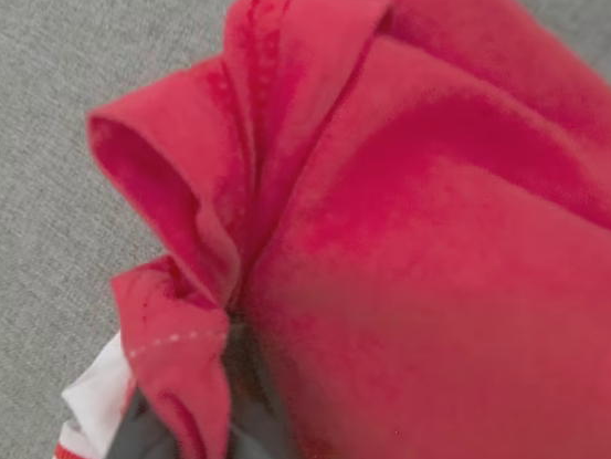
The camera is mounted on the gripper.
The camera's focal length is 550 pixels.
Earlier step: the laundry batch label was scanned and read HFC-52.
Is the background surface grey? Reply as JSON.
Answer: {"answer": "yes"}
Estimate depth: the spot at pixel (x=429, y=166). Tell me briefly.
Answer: Somewhere near 10.6 centimeters.
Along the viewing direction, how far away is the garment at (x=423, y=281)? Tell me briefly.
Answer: Roughly 10.4 centimeters from the viewpoint.
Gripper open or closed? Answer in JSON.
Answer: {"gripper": "closed"}
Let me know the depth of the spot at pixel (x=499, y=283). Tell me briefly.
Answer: Somewhere near 10.3 centimeters.
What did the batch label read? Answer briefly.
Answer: HFC-52
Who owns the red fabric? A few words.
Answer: Can't tell from the photo.
